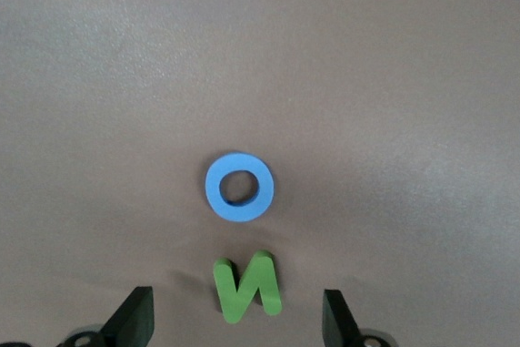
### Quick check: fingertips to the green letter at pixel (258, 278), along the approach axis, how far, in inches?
0.4 in

